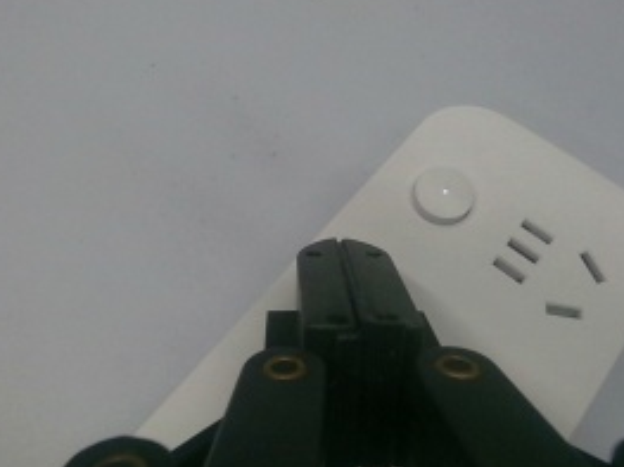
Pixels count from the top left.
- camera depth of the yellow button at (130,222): Not found.
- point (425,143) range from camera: 130mm.
